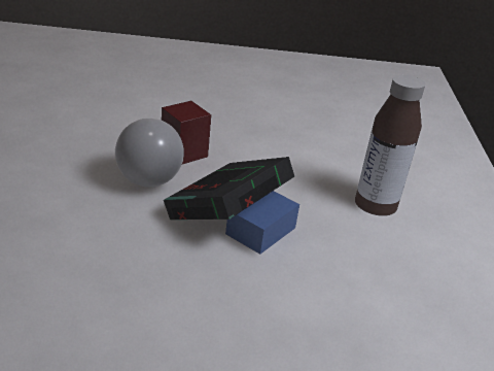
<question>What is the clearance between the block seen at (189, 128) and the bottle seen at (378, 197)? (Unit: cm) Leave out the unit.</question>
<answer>17.2</answer>
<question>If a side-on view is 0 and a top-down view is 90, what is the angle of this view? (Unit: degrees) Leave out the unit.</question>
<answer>33</answer>
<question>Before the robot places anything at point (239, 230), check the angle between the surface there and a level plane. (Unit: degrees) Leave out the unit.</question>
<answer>90</answer>
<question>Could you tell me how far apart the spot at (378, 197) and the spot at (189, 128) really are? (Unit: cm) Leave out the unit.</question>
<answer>21.2</answer>
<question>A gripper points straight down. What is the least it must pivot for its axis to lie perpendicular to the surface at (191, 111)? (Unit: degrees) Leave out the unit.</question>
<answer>0</answer>
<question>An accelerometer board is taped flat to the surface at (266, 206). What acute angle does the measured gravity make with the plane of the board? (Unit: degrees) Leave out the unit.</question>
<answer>90</answer>
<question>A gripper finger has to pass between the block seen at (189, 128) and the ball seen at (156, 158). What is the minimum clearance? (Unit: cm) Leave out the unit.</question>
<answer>1.2</answer>
